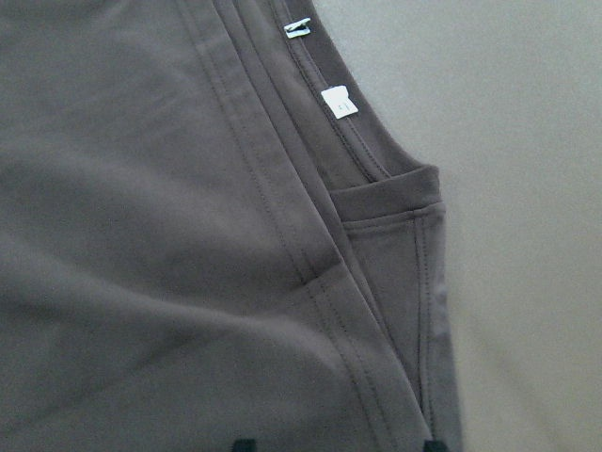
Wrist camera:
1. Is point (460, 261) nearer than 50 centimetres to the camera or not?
Yes
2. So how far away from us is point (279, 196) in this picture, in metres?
0.211 metres
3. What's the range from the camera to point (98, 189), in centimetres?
22.1 centimetres
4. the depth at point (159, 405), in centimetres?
18.5 centimetres
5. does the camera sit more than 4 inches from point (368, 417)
Yes
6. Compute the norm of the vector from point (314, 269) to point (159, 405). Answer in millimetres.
88 millimetres
